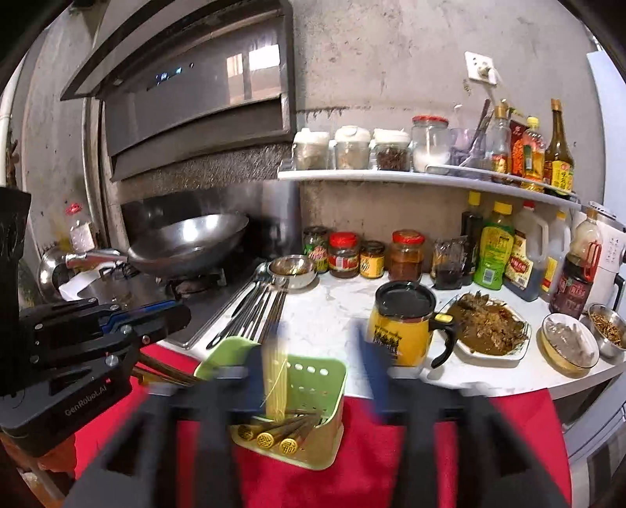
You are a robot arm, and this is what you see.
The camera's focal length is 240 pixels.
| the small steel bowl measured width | 10.4 centimetres. |
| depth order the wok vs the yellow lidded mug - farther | The wok. |
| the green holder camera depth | 25.4 centimetres. |
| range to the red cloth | 23.4 centimetres. |
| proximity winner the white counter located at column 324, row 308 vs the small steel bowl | The white counter. |
